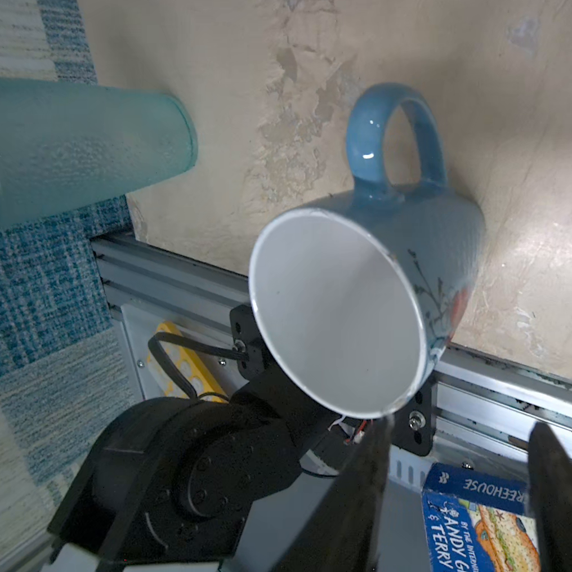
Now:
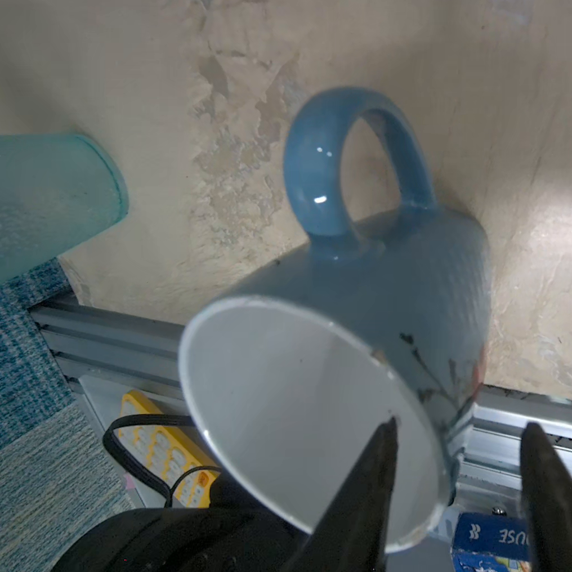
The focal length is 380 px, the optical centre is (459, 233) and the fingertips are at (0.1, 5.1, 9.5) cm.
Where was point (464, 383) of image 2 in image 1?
[447, 299]
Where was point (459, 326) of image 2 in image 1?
[450, 263]
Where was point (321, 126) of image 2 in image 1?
[374, 105]
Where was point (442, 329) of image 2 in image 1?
[437, 258]
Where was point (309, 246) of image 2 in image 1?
[353, 188]
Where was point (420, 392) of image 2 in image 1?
[416, 287]
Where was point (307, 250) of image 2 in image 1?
[352, 190]
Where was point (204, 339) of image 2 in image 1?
[275, 238]
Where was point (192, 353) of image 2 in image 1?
[263, 249]
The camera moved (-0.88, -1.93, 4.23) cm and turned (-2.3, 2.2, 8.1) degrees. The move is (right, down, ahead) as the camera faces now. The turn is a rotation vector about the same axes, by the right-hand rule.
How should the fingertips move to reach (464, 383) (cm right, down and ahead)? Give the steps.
In image 1: (447, 299)
Lens distortion: small
Without the rotation = (447, 299) rotated by (2.3, -2.2, -8.1) degrees = (441, 286)
Disparity in y = 286 - 383 = -97 px
Pixels from centre = 286 - 233 = 53 px
Depth = (focal length * move down - pixels from centre * move ahead) / disparity = (380 * (-1.93) - 53 * 4.23) / (-97) = (-733.4 - 224.19) / (-97) = -957.59 / (-97) = 9.9 cm
Right of the camera ~ 0.1 cm
Down from the camera ~ 3.6 cm
Offset = (right, down, depth) - fingertips = (0.1, 3.6, 9.9) - (0.1, 5.1, 9.5) = (0.0, -1.5, 0.4) cm
Between the fingers? maybe
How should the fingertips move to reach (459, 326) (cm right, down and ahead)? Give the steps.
In image 1: (450, 263)
Lens distortion: small
Without the rotation = (450, 263) rotated by (2.3, -2.2, -8.1) degrees = (439, 250)
Disparity in y = 250 - 326 = -76 px
Pixels from centre = 250 - 233 = 17 px
Depth = (focal length * move down - pixels from centre * move ahead) / disparity = (380 * (-1.93) - 17 * 4.23) / (-76) = (-733.4 - 71.91) / (-76) = -805.31 / (-76) = 10.6 cm
Right of the camera ~ 0.0 cm
Down from the camera ~ 2.4 cm
Offset = (right, down, depth) - fingertips = (0.0, 2.4, 10.6) - (0.1, 5.1, 9.5) = (-0.1, -2.7, 1.1) cm
Between the fingers? no
